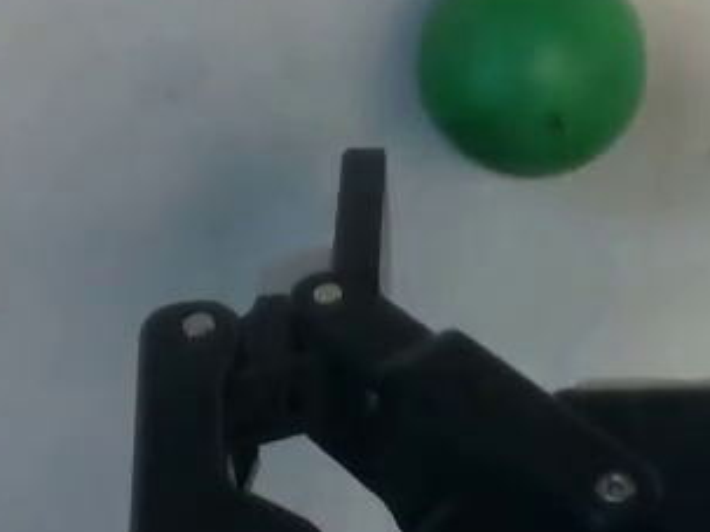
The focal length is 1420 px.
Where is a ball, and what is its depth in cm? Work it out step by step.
Pixel: (533, 52)
Opposite edges: (418, 59), (645, 59)
Size in pixels = 645 - 418 = 227 px
Real size ≈ 4.4 cm
Depth = focal length · real size / size in pixels = 1420 · 4.4 / 227 = 27.5 cm
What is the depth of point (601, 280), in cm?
33.8
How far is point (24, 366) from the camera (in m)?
0.349
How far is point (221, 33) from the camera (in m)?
0.292
